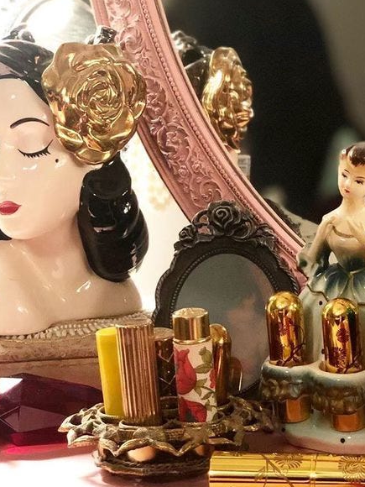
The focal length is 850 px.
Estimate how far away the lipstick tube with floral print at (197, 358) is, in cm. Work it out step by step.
Endpoints: (190, 307), (198, 423)
Actual size ≈ 8.8 cm
Apparent size = √((198 − 190)² + (423 − 307)²) = 116 px
Distance from the camera = focal length × actual size ÷ apparent size = 850 × 8.8 ÷ 116 = 64.5 cm
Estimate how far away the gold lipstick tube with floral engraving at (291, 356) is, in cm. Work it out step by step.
Endpoints: (282, 292), (292, 423)
Actual size ≈ 10.4 cm
Apparent size = √((292 − 282)² + (423 − 292)²) = 131 px
Distance from the camera = focal length × actual size ÷ apparent size = 850 × 10.4 ÷ 131 = 67.5 cm
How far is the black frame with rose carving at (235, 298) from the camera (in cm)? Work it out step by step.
Endpoints: (218, 201), (244, 391)
Actual size ≈ 16.4 cm
Apparent size = √((244 − 218)² + (391 − 201)²) = 192 px
Distance from the camera = focal length × actual size ÷ apparent size = 850 × 16.4 ÷ 192 = 72.6 cm
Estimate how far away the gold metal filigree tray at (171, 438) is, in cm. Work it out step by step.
Endpoints: (62, 433), (276, 424)
Actual size ≈ 16.3 cm
Apparent size = √((276 − 62)² + (433 − 424)²) = 214 px
Distance from the camera = focal length × actual size ÷ apparent size = 850 × 16.3 ÷ 214 = 64.7 cm
